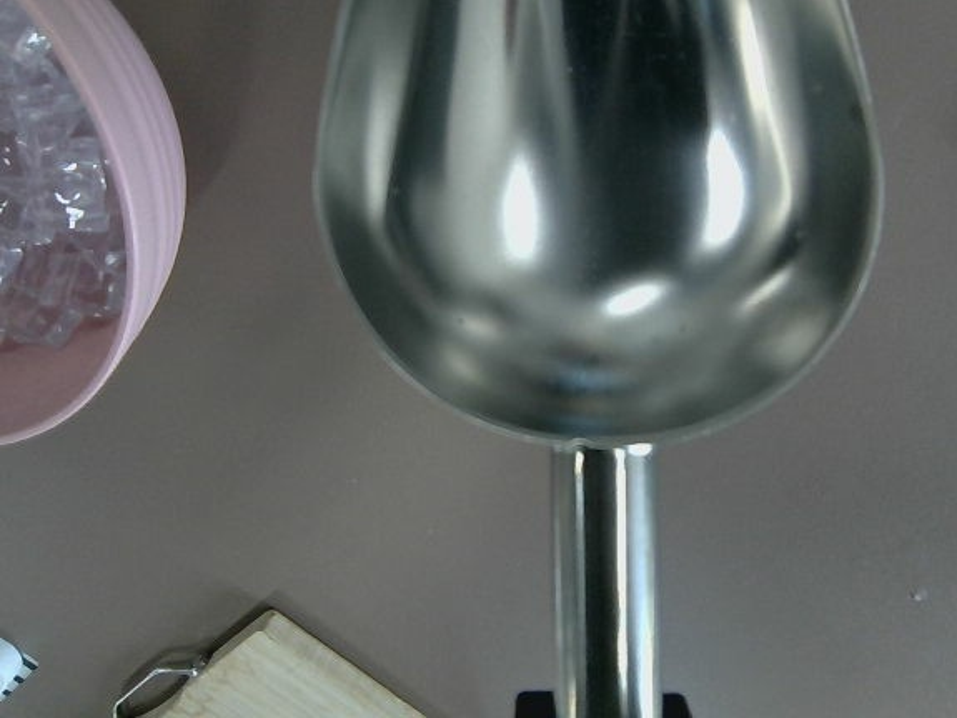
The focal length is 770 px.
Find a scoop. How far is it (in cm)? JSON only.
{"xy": [601, 169], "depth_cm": 13.1}
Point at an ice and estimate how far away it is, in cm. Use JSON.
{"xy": [60, 217], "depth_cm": 26.9}
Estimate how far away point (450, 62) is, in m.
0.139
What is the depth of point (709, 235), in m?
0.130
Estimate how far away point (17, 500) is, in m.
0.425
